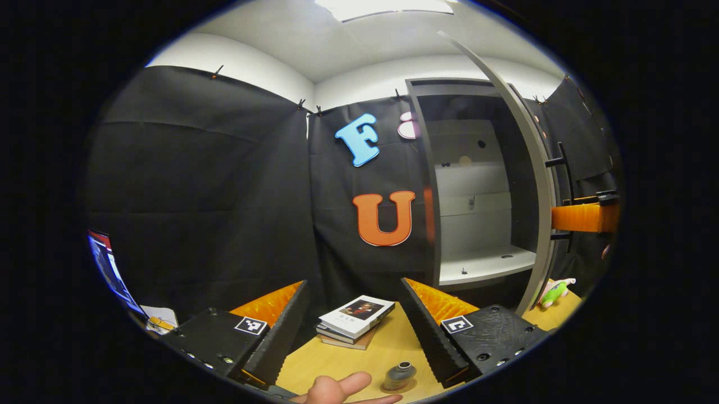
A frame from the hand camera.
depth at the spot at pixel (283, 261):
78.8 centimeters
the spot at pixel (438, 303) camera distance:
9.6 centimeters
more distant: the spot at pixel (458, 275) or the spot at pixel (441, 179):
the spot at pixel (441, 179)
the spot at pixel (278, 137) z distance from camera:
84.8 centimeters
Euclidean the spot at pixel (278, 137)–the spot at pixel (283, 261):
73.4 centimeters
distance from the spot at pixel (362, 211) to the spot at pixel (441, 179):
42.9 centimeters
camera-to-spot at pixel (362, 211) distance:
89.6 centimeters
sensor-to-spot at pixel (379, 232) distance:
84.7 centimeters
